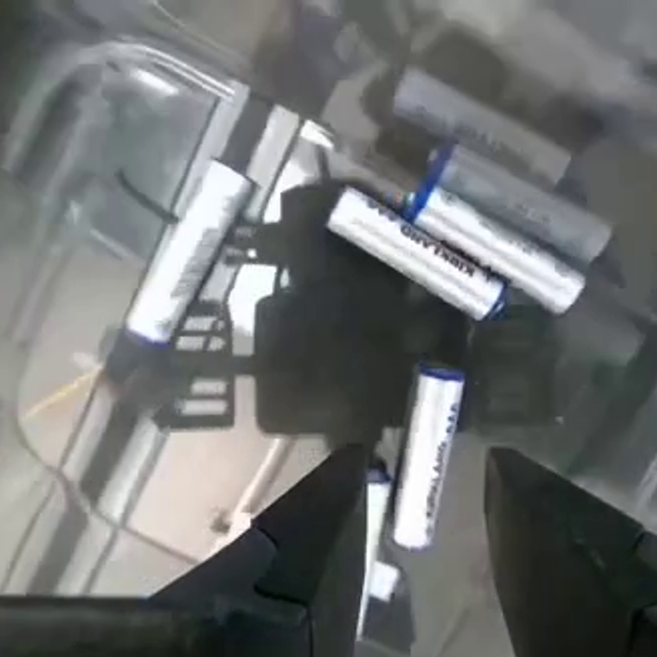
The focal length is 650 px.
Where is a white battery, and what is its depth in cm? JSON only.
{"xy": [365, 221], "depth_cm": 13.9}
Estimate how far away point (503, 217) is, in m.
0.14
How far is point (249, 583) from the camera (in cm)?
6.1
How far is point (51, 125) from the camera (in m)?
0.14
